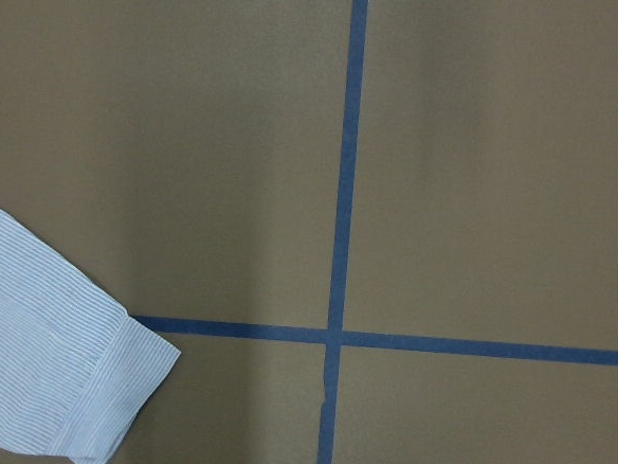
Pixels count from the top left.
So is point [589, 253] further from the camera than 600 mm, would you say? (yes/no) No.
Point [545, 378] is how far from the camera? Roughly is fine. Approx. 324 mm.
What's the distance from my viewpoint to point [484, 166]? Roughly is fine. Approx. 318 mm.
What is the true 3D distance from point [484, 166] to point [56, 206]? Roughly is fine. Approx. 283 mm.
please estimate depth for point [491, 91]
Roughly is fine. Approx. 316 mm.
Between point [420, 309] and point [386, 145], how far is it? Roughly is fine. Approx. 110 mm.
